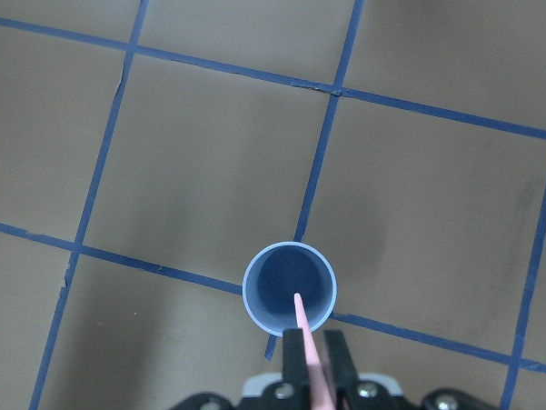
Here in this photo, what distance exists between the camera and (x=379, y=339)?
0.44 m

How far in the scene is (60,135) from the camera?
49.3 cm

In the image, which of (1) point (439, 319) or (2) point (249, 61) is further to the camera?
(2) point (249, 61)

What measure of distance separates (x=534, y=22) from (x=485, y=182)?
0.18m

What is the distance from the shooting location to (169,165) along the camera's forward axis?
47.7cm

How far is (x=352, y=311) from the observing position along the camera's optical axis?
444 mm

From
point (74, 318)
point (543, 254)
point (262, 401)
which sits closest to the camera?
point (262, 401)

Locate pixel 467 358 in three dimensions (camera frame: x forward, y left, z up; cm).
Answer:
(42.8, -19.9, -15.7)

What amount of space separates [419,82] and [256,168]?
200mm

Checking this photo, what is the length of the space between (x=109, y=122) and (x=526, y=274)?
481 millimetres

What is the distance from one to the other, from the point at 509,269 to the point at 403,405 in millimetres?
380

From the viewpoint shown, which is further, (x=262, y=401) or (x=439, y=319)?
(x=439, y=319)

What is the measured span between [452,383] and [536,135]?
0.27 meters

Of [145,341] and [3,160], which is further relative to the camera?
[3,160]

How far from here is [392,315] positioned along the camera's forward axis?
1.440ft

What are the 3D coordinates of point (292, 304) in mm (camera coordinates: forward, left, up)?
(447, -20, -105)

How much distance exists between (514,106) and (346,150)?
0.600 feet

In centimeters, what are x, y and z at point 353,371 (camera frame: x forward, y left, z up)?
(12.6, -2.4, -5.0)

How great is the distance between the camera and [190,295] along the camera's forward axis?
0.46m

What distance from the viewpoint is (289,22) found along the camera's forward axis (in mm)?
475

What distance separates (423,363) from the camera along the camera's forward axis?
0.43m

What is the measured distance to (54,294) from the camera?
48.0 centimetres

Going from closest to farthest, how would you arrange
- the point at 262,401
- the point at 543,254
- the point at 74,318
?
the point at 262,401 → the point at 543,254 → the point at 74,318
